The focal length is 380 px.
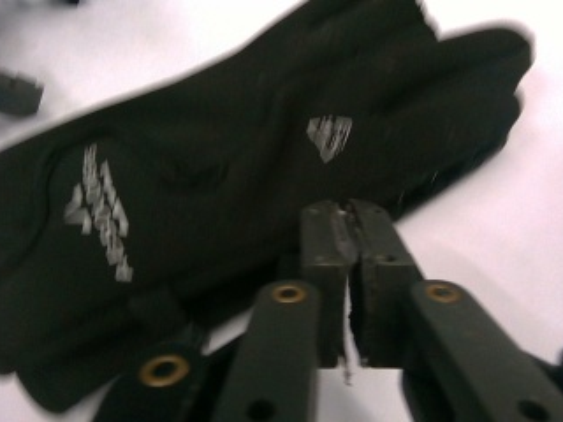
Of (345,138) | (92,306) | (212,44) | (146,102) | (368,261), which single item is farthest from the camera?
(212,44)

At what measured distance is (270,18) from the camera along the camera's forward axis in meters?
0.217

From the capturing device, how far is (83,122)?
170mm

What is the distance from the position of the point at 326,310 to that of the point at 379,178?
0.069 meters

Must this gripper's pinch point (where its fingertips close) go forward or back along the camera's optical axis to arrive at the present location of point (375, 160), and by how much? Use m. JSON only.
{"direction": "forward", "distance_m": 0.022}

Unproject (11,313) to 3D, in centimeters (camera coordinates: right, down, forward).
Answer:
(-7.8, 3.0, 11.5)

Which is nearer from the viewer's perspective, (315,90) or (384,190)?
(384,190)

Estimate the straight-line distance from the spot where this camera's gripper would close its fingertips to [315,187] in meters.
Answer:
0.026

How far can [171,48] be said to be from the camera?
0.706ft

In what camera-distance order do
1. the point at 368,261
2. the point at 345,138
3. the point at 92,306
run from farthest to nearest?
the point at 345,138 → the point at 92,306 → the point at 368,261

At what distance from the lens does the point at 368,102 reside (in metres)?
0.147

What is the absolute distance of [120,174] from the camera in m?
0.146

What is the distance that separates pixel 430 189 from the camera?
13.9cm

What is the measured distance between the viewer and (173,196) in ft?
0.447

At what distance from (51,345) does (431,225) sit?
12.8cm

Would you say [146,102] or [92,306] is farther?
[146,102]

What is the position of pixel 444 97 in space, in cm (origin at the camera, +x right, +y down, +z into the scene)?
(6.4, -4.4, 14.5)

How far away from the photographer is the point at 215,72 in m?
0.182

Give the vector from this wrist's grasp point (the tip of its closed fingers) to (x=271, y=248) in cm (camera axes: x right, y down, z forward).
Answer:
(-1.9, 0.6, 1.0)

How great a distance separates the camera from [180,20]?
227 mm

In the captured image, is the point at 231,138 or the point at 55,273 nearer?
the point at 55,273

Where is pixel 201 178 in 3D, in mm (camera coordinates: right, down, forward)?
(-29, -12, 141)

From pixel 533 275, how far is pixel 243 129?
12.2cm

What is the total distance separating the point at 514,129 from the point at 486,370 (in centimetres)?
14.3

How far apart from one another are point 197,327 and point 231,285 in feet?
0.052

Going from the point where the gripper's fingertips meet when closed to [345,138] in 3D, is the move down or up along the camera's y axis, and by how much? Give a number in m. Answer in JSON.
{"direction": "up", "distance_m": 0.033}

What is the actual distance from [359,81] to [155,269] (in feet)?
0.345
